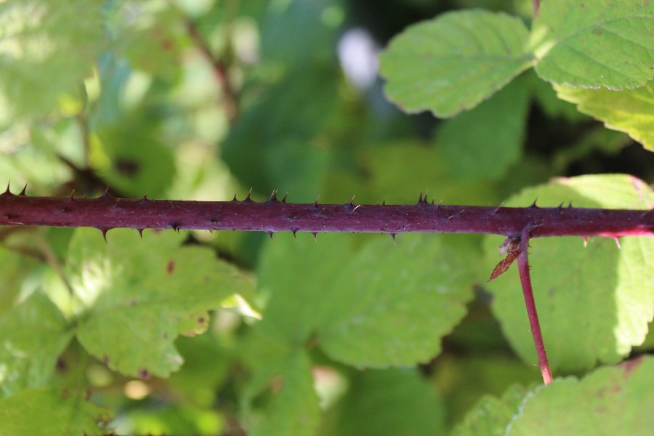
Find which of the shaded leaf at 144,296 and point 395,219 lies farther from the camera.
The shaded leaf at 144,296
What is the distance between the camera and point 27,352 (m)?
Around 0.250 meters
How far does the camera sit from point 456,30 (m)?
Around 0.252 meters
